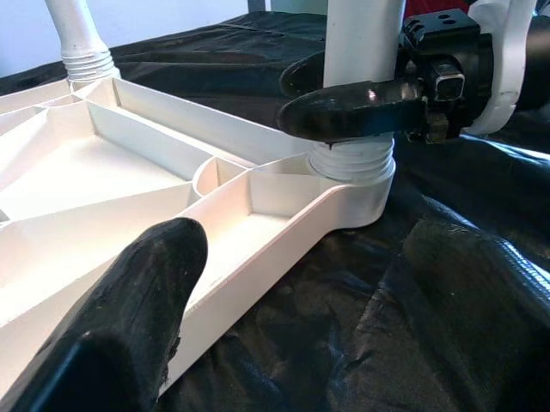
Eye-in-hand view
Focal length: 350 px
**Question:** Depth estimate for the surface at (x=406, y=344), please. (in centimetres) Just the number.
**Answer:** 14.6

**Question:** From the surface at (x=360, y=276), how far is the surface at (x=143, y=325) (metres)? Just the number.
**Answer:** 0.133

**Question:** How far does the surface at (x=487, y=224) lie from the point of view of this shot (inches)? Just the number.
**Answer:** 8.1

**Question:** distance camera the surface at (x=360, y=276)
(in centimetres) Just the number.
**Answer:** 17.8

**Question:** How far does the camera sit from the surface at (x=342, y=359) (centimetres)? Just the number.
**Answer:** 14.4

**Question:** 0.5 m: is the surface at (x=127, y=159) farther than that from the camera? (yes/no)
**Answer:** no

